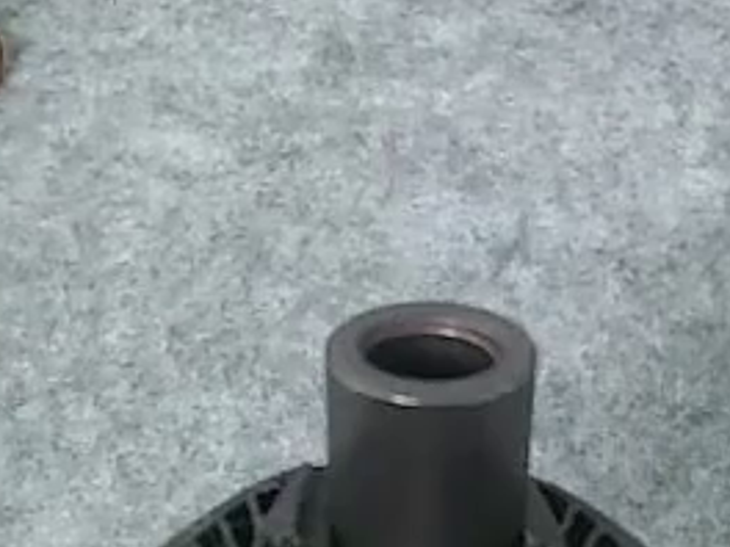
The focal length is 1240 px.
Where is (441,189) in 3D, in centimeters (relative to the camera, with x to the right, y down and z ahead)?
(1.7, -1.9, 27.5)

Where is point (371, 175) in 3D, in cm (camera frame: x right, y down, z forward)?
(0.2, -2.2, 27.9)

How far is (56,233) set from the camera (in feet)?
0.924

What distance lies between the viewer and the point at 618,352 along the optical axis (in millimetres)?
252

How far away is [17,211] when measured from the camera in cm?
28.5

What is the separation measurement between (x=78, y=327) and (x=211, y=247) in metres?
0.032

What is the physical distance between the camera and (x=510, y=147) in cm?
27.8

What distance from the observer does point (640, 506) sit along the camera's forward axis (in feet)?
0.778

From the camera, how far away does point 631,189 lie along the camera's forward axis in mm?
269

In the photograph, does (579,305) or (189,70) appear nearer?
(579,305)

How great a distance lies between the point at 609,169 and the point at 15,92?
0.455 feet

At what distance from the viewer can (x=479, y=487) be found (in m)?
0.114

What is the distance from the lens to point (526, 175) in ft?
0.899

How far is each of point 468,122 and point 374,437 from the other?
0.178 metres

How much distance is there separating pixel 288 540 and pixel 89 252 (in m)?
0.171

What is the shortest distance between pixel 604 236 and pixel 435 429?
163mm

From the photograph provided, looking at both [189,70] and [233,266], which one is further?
[189,70]

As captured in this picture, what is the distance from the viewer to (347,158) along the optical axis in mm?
282

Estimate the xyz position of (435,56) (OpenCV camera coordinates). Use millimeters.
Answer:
(17, -51, 292)

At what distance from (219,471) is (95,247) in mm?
60
